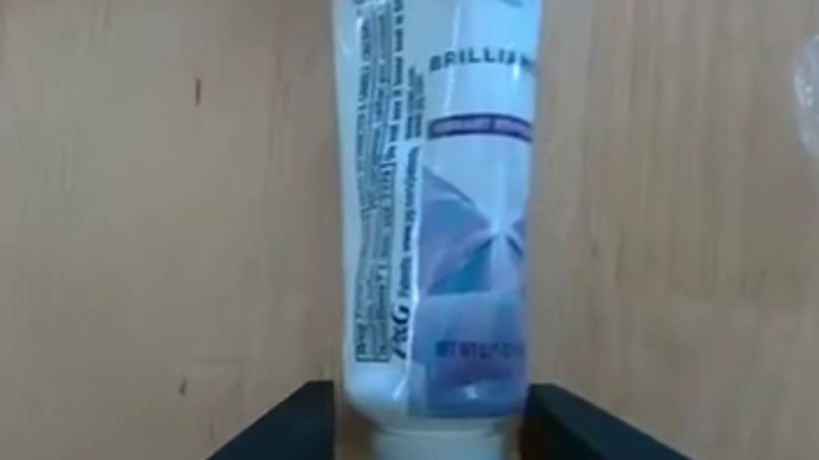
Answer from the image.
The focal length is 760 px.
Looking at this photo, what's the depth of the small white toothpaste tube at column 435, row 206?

About 0.081 meters from the camera.

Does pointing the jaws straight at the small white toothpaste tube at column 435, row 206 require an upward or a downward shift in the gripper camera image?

Direction: up.

